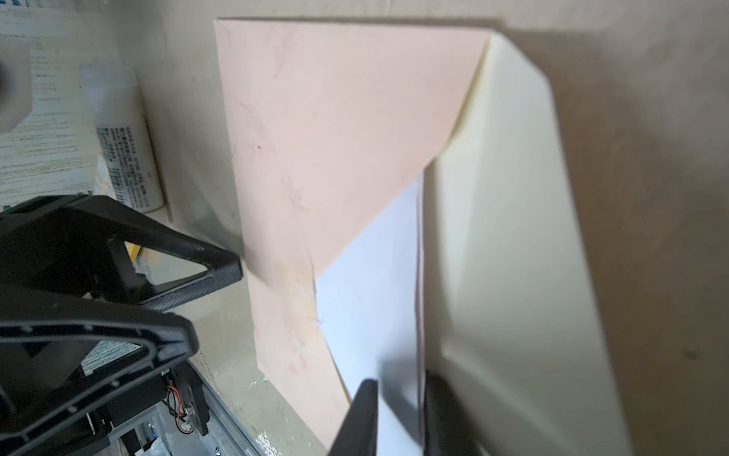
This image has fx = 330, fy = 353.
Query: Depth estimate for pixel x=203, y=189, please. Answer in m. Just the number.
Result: 0.188
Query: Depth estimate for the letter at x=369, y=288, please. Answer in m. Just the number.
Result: 0.098
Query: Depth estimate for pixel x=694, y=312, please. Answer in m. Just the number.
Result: 0.046
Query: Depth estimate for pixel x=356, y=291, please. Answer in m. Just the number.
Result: 0.103
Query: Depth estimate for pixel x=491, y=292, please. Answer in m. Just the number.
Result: 0.069
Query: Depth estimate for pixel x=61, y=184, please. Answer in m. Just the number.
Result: 0.592
